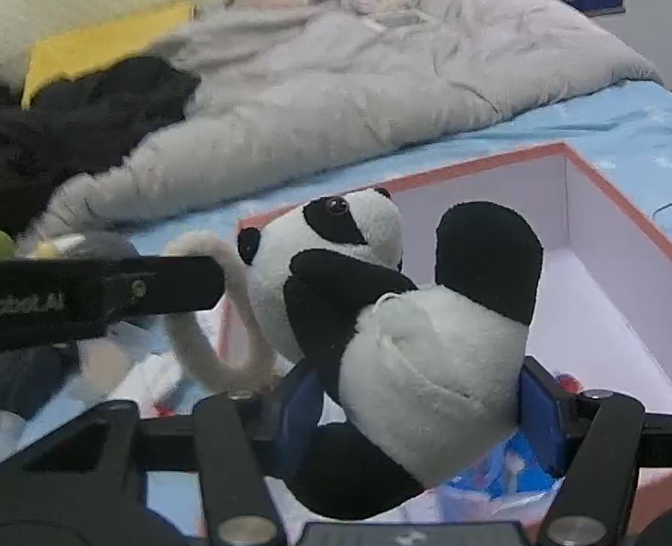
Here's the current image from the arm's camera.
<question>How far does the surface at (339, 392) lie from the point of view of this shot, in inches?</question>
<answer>5.2 inches</answer>
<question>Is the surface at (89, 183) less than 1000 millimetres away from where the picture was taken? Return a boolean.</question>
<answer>true</answer>
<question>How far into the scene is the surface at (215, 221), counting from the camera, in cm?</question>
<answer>71.6 centimetres</answer>
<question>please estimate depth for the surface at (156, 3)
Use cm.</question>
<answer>173.2 centimetres</answer>
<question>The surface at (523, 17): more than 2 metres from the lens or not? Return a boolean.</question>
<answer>false</answer>
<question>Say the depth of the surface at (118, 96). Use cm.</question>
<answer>95.5 centimetres</answer>
